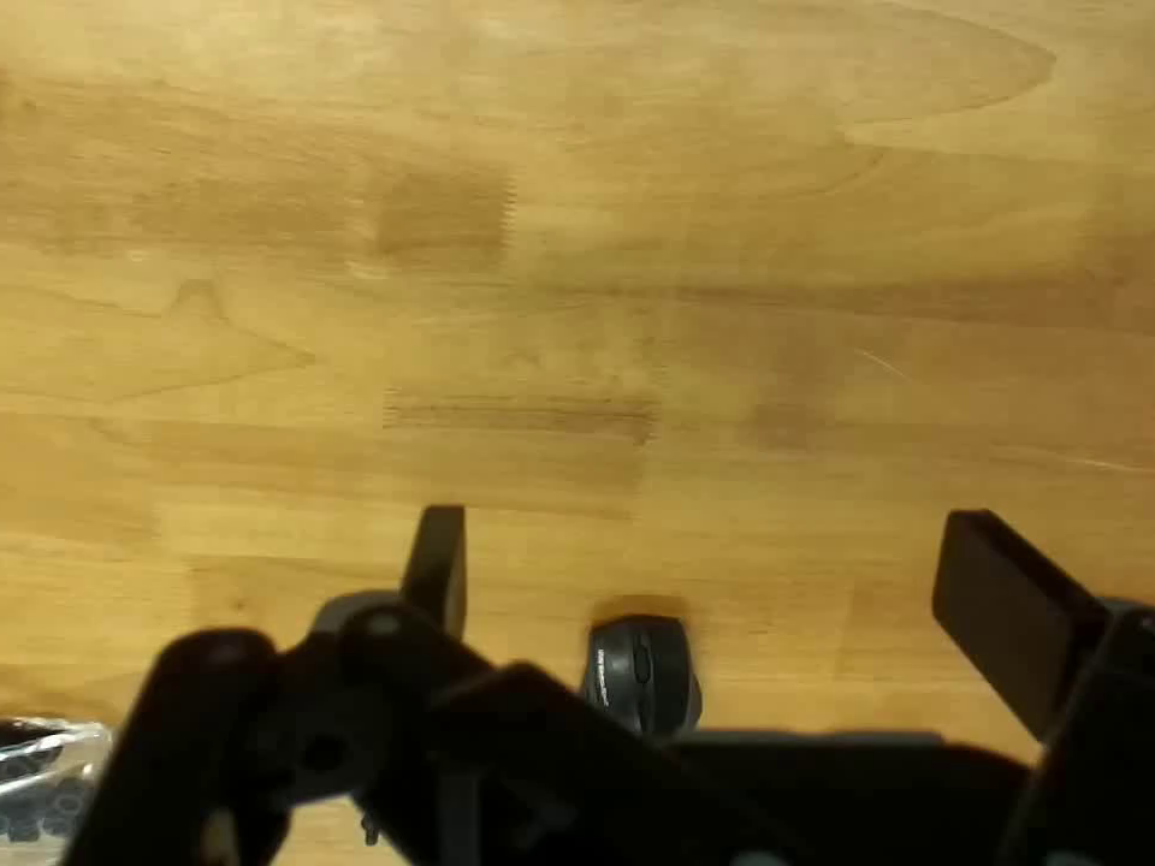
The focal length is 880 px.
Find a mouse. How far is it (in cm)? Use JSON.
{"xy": [641, 672], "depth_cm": 47.8}
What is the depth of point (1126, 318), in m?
0.431
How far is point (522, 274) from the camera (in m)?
0.406
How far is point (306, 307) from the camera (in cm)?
40.7
